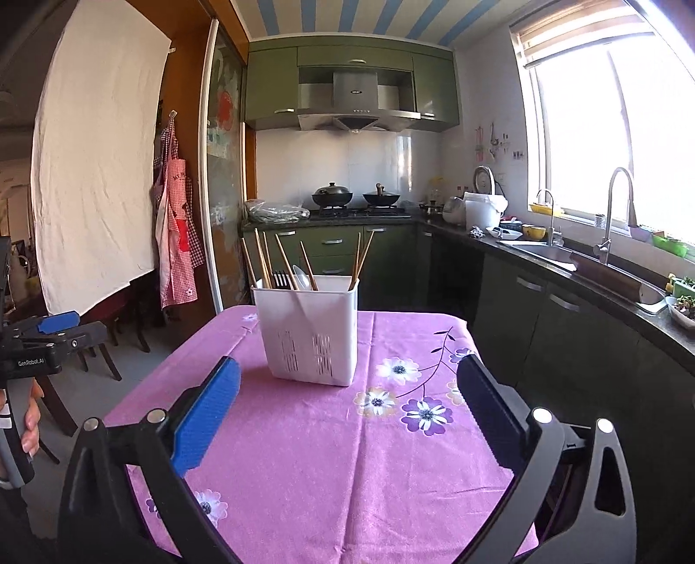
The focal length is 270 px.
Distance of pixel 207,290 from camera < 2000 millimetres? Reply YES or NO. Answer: YES.
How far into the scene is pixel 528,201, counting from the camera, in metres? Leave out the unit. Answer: 1.338
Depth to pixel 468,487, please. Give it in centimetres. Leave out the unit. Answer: 20.6
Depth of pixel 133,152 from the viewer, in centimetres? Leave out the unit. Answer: 86.4
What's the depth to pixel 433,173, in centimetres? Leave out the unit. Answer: 234.1
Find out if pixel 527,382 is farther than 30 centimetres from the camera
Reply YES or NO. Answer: YES.
